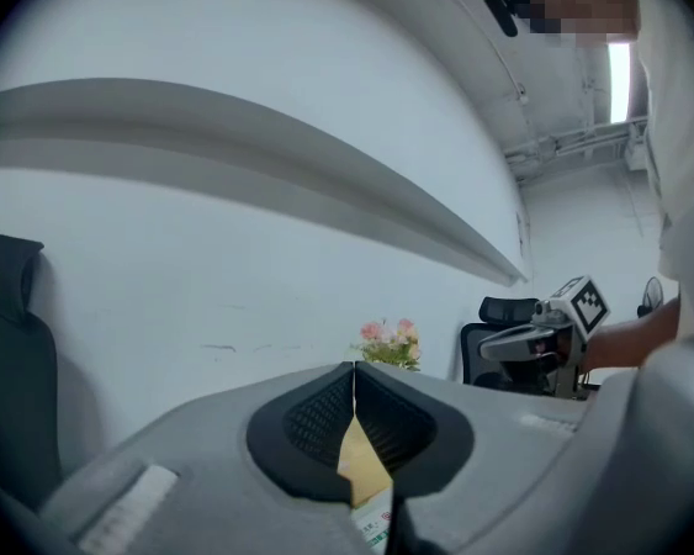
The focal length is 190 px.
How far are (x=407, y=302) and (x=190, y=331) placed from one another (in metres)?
0.70

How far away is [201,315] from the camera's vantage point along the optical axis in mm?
363

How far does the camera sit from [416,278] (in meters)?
0.75

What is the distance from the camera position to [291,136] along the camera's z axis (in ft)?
1.18

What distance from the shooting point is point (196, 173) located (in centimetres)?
34.0

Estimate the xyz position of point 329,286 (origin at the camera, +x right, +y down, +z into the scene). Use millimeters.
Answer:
(-50, 27, 538)

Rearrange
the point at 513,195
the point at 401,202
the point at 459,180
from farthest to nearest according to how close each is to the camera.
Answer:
1. the point at 513,195
2. the point at 459,180
3. the point at 401,202

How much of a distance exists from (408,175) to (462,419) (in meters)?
0.58

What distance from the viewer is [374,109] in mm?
429

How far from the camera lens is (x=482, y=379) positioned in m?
0.80

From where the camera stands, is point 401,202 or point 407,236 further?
point 407,236

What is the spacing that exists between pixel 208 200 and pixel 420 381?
51.3 centimetres

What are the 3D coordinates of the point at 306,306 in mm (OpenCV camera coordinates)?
(-111, 79, 500)

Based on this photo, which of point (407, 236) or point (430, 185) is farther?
point (407, 236)

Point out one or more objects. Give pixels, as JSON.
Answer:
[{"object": "pack", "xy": [375, 529]}]

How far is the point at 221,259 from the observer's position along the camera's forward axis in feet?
1.27

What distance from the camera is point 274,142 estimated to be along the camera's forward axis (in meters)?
0.38

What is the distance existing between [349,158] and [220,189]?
1.085 feet
